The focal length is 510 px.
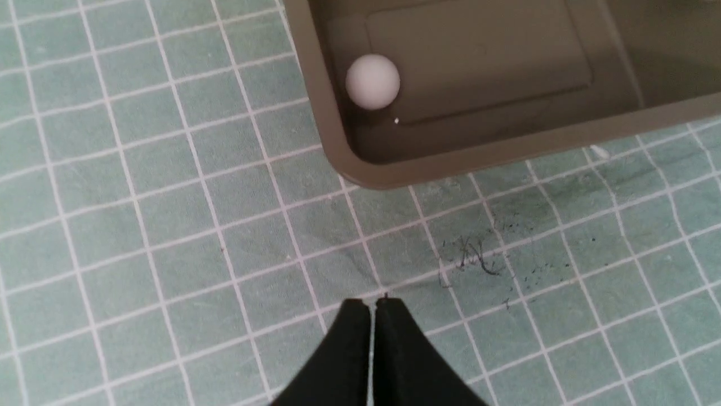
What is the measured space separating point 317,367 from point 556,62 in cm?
40.1

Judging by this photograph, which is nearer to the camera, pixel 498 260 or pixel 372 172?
pixel 372 172

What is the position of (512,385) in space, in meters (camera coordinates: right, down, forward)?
(0.105, 0.124, 0.359)

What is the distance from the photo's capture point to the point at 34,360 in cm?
33.0

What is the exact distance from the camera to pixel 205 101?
0.385 metres

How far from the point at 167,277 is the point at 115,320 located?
4.2 cm

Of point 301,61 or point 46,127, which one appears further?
point 46,127

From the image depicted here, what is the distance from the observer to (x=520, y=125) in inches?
15.83

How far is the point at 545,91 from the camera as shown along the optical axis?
0.411m

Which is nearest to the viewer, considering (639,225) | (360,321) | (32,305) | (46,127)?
(360,321)

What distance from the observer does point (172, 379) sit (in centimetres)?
33.6

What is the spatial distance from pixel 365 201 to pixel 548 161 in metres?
0.150

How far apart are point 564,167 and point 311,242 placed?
0.678ft

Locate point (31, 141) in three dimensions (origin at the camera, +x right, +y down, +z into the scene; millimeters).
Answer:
(-236, -48, 363)

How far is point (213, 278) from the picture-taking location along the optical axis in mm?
354

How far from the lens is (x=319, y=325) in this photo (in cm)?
35.4

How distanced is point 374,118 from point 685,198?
0.836ft

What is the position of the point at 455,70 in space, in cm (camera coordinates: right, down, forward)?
(7.4, -11.1, 40.6)

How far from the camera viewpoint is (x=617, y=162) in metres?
0.408

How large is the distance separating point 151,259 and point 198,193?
2.19 inches

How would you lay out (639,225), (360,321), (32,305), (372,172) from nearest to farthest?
(360,321) < (372,172) < (32,305) < (639,225)

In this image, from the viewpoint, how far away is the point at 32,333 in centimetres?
33.3

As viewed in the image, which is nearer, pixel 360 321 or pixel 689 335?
pixel 360 321
